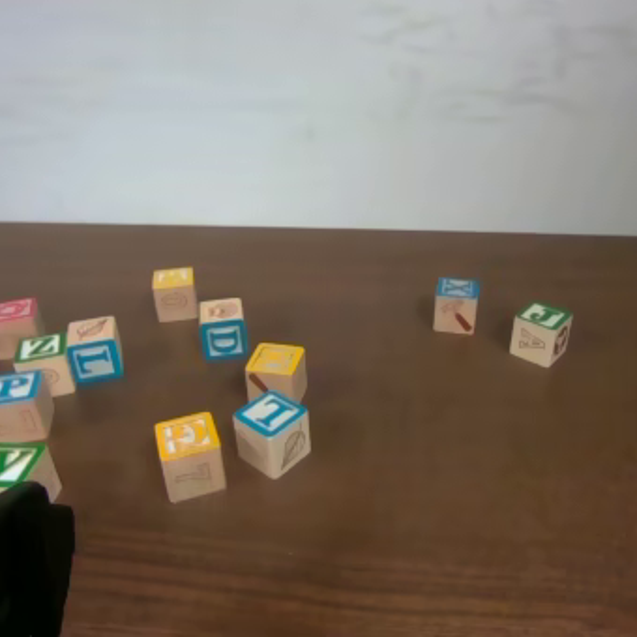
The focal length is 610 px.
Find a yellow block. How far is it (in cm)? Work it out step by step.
Position in the image: (188, 437)
Edges: (158, 443), (214, 428)
Size in pixels = sqrt((214 - 158)^2 + (443 - 428)^2) = 58 px
Actual size: about 3.0 cm
Depth = focal length * actual size / size in pixels = 610 * 3.0 / 58 = 31.6 cm
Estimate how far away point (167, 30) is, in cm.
56.0
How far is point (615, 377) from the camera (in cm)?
41.8
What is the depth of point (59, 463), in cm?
34.8
